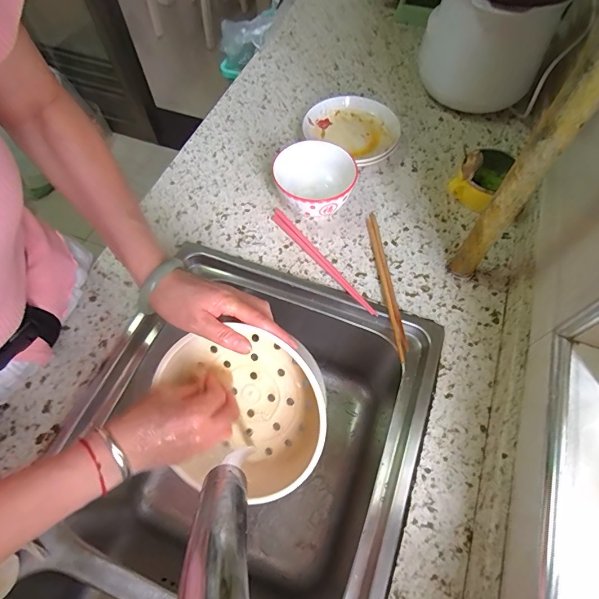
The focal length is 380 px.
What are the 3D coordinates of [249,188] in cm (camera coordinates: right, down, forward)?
(-8.4, -18.7, 64.0)

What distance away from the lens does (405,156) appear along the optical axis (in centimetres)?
67.7

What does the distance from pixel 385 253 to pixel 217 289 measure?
11.56 inches

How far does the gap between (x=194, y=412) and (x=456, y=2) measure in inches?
28.57

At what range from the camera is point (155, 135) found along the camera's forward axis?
69.02 inches

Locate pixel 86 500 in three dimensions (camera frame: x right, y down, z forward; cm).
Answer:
(-18.4, 17.5, 32.9)

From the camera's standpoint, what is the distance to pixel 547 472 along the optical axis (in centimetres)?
36.1

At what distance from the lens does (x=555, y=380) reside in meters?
0.387

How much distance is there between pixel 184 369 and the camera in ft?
1.519

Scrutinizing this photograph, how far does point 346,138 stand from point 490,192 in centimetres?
26.2

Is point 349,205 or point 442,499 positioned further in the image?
point 349,205

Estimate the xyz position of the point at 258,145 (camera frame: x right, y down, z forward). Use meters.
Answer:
(-0.074, -0.278, 0.684)

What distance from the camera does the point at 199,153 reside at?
0.676 metres

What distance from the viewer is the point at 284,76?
0.779 metres

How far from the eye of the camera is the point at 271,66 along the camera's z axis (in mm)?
793

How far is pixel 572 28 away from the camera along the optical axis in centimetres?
74.5

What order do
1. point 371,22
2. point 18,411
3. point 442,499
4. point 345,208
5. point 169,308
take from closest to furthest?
point 169,308, point 442,499, point 18,411, point 345,208, point 371,22

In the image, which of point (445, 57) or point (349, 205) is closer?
point (349, 205)

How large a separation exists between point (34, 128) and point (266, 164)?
0.367m

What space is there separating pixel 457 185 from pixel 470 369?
287mm

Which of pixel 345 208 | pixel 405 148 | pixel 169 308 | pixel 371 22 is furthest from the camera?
pixel 371 22

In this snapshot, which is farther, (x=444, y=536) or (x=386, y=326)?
(x=386, y=326)

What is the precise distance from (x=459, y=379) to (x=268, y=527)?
14.69 inches
